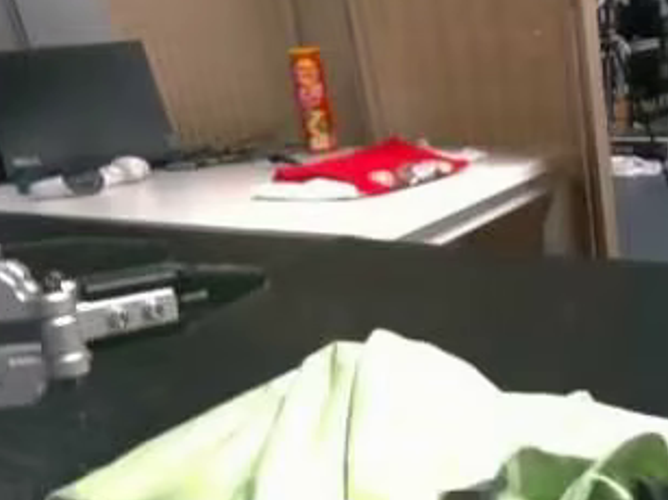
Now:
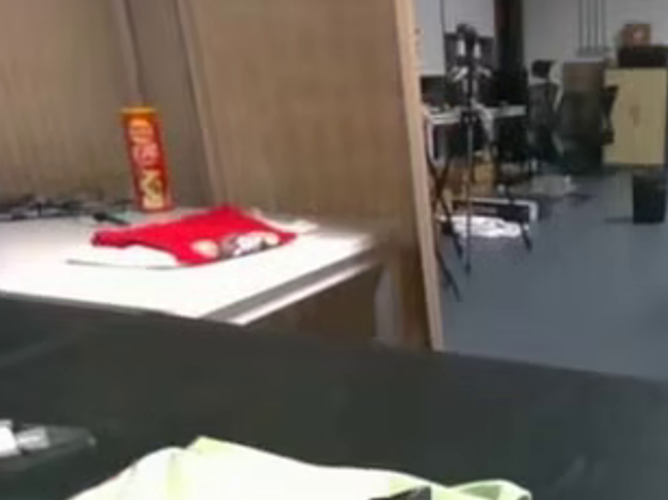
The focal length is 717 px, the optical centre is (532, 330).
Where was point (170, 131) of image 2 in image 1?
[332, 74]
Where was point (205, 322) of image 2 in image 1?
[400, 243]
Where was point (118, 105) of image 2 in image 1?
[285, 47]
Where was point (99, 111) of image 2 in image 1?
[261, 62]
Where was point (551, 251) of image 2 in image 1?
out of view
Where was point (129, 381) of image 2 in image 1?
[343, 299]
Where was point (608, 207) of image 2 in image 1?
out of view
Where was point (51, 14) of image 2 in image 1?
out of view
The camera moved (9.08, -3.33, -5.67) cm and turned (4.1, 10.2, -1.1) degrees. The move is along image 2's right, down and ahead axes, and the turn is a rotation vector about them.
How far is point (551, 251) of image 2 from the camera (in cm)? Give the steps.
Match in image 1: out of view, so can't triangulate
Depth ~ 447.4 cm
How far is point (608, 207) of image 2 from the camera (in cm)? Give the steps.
Match in image 1: out of view, so can't triangulate
Depth ~ 569.7 cm
